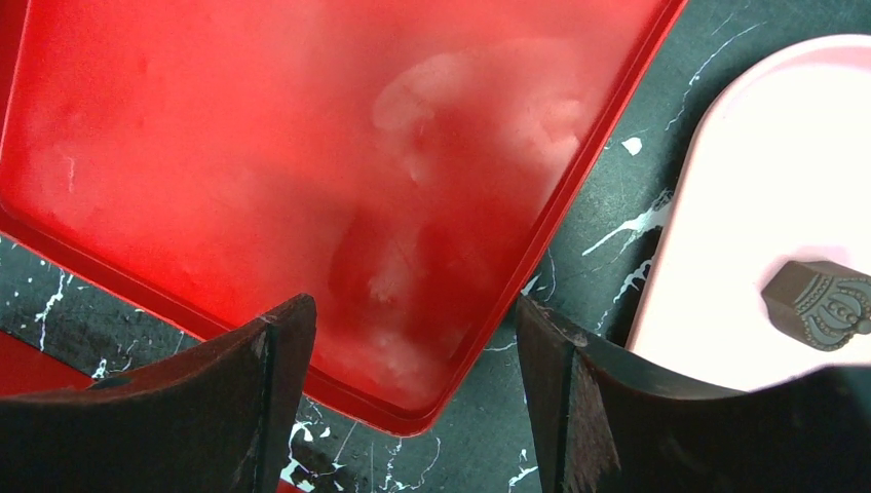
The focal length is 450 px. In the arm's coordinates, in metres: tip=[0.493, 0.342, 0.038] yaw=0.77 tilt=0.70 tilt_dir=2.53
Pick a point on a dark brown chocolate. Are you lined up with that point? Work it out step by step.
Dark brown chocolate: pixel (818, 292)
Where the gripper would land, going straight down: (420, 292)
Offset right in the image ≈ 0.122 m
Offset up in the image ≈ 0.008 m
Image right, in the arm's axes = (cos(yaw), sin(yaw)) = (cos(0.77), sin(0.77)) = (0.718, 0.696)
Image up, in the arm's axes = (-sin(yaw), cos(yaw)) = (-0.696, 0.718)
Move = offset right · image right + offset up · image up = 0.122 · (0.718, 0.696) + 0.008 · (-0.696, 0.718) = (0.082, 0.091) m
Goal = tip + move = (0.493, 0.342) + (0.082, 0.091) = (0.575, 0.433) m
Distance to move = √(0.082² + 0.091²) = 0.122 m
Lined up (within 0.02 m)? 0.122 ≥ 0.02, so no
